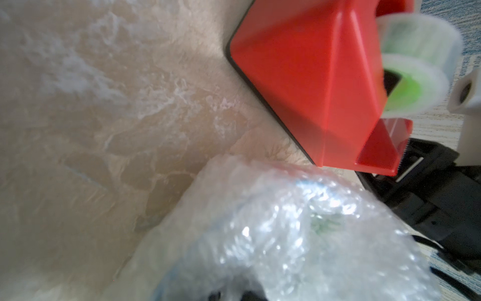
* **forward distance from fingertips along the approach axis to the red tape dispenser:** 14 mm
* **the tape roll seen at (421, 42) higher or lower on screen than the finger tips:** higher
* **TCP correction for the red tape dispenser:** right by 29 mm; up by 90 mm
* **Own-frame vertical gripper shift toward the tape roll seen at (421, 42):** up
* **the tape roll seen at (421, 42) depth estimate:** 68 mm
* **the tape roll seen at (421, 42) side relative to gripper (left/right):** right
